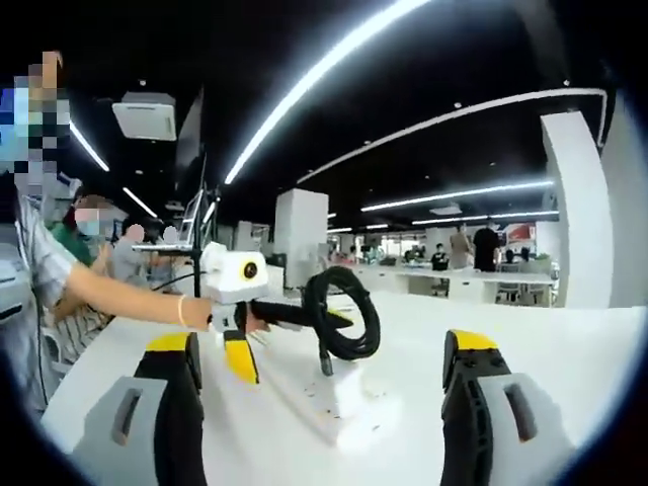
estimated 3D distance, the point at <296, 140> to the point at <237, 163>: 1.40 m
true distance the point at <160, 351> to the point at <264, 298>: 0.23 m
the point at <307, 67> depth estimate: 1.70 m
range to the point at <209, 110>: 2.35 m
the point at <296, 140> depth: 3.26 m
the point at <160, 351> distance to camera: 0.07 m
the point at <237, 163> compared to the point at <224, 97>, nearer: the point at <224, 97>
sensor-to-point at <264, 298> distance: 0.29 m
